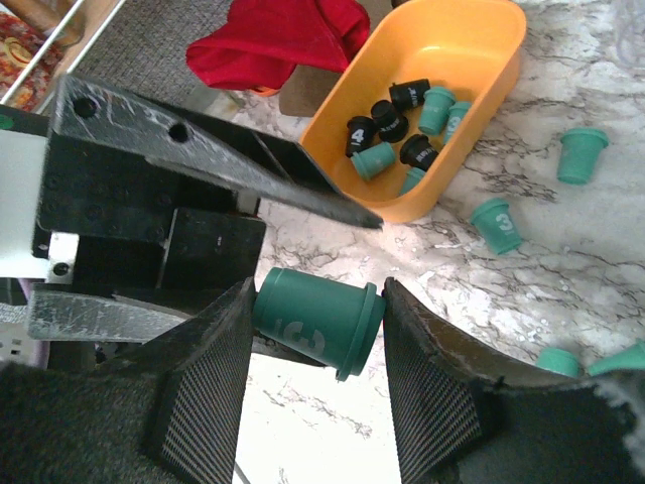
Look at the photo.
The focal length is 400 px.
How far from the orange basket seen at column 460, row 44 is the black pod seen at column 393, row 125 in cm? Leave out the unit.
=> 12.3
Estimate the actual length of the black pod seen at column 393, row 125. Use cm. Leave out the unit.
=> 4.8
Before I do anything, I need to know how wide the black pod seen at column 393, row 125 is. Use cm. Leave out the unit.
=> 2.9
